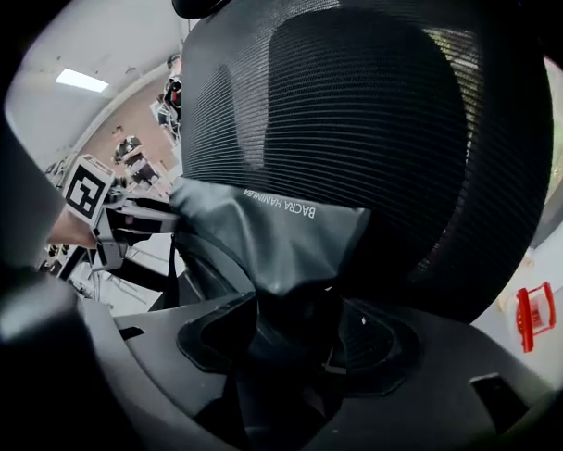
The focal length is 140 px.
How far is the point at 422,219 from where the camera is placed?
61 millimetres

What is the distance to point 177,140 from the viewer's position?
219.1cm

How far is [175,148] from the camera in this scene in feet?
8.006

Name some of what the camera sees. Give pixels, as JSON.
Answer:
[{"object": "bag", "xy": [268, 235]}]

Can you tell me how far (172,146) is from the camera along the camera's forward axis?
2468 millimetres
